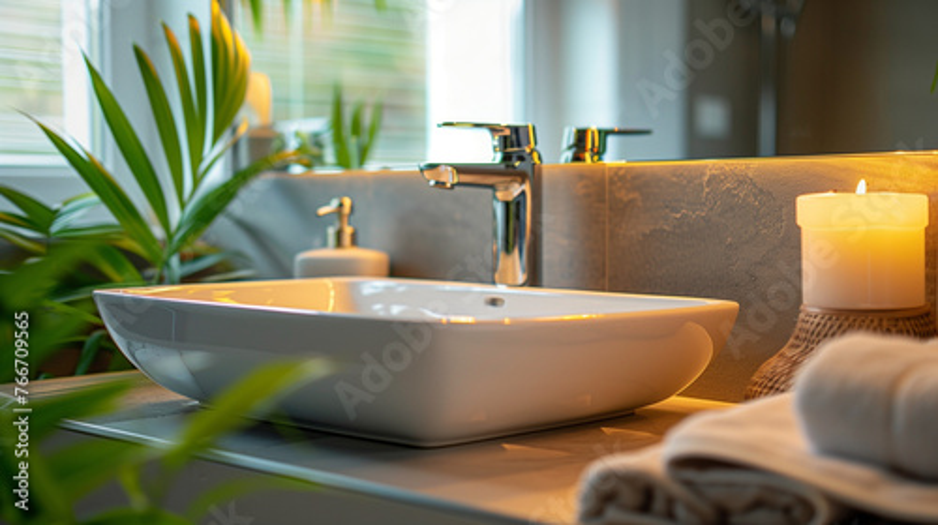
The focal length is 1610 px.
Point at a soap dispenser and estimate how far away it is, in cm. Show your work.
Position in the image: (340, 250)
Endpoints: (299, 254), (387, 259)
Size in the image = √((387 - 299)² + (259 - 254)²) = 88 px
Physical size ≈ 8.6 cm
Depth = focal length × physical size / size in the image = 1610 × 8.6 / 88 = 157.3 cm
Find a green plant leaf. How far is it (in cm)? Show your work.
Position in the image: (130, 147)
Endpoints: (85, 57), (169, 229)
Size in the image = √((169 - 85)² + (229 - 57)²) = 191 px
Physical size ≈ 19.6 cm
Depth = focal length × physical size / size in the image = 1610 × 19.6 / 191 = 165.2 cm
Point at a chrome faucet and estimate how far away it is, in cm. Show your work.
Position in the image: (503, 194)
Endpoints: (484, 124), (524, 285)
Size in the image = √((524 - 484)² + (285 - 124)²) = 166 px
Physical size ≈ 14.5 cm
Depth = focal length × physical size / size in the image = 1610 × 14.5 / 166 = 140.6 cm
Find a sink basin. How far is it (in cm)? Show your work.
Position in the image: (421, 351)
Endpoints: (117, 340), (708, 362)
Size in the image = √((708 - 117)² + (362 - 340)²) = 591 px
Physical size ≈ 42.5 cm
Depth = focal length × physical size / size in the image = 1610 × 42.5 / 591 = 115.8 cm
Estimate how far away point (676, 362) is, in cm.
120.4
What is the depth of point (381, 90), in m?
1.648
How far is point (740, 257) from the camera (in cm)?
132.1
